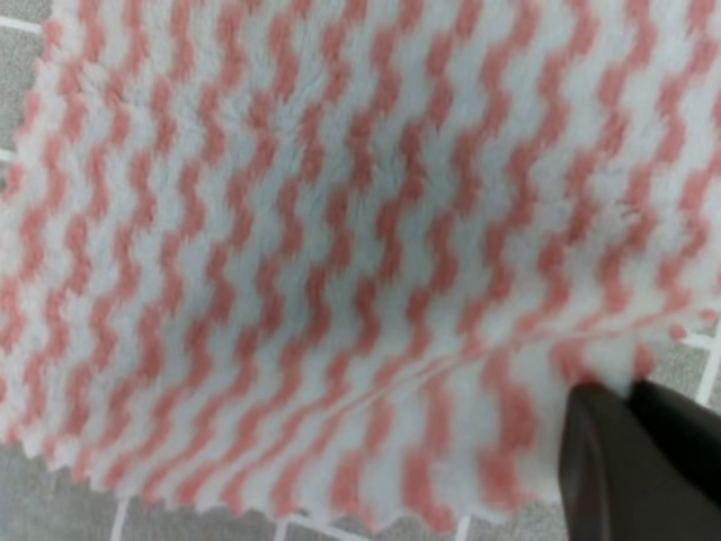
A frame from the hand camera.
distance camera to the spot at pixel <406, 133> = 170 millimeters
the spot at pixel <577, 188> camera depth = 163 millimeters
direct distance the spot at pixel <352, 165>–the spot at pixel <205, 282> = 49 millimeters
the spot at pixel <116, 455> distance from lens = 184 millimeters
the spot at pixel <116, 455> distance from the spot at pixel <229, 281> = 56 millimeters
